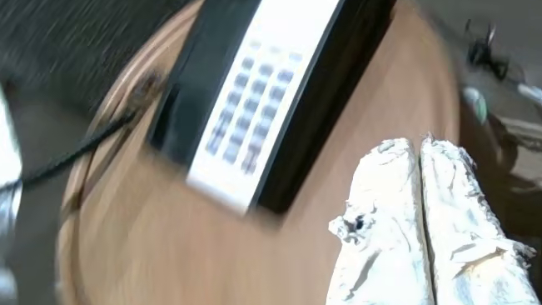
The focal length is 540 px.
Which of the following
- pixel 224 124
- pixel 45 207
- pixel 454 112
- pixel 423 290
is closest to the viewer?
pixel 423 290

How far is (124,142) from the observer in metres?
0.569

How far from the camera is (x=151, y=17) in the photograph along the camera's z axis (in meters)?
0.789

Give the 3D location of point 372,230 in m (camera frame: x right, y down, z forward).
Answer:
(0.017, 0.013, 0.088)

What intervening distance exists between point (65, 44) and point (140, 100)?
20.4 cm

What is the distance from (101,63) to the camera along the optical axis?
0.754 metres

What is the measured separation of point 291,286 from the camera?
1.275ft

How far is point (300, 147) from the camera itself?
40.9cm

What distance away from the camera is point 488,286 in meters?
0.075

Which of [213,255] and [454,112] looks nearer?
[454,112]

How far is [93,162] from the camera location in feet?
1.941

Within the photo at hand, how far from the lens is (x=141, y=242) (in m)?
0.509

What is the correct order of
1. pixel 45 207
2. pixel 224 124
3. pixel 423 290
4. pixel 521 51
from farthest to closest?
pixel 45 207
pixel 521 51
pixel 224 124
pixel 423 290

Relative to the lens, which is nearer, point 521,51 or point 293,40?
point 293,40

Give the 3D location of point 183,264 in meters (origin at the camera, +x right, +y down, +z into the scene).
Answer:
(-0.071, 0.096, 0.465)

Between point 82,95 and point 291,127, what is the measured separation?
0.433m

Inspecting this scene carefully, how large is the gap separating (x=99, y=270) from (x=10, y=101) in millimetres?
307

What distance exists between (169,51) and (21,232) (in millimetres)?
342

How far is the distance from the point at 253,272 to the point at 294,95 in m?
0.138

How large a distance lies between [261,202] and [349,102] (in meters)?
0.106

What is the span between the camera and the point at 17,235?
29.42 inches

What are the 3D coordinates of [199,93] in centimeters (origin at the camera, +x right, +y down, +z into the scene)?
(-5.7, -4.7, 46.9)

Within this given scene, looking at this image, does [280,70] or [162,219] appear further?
[162,219]
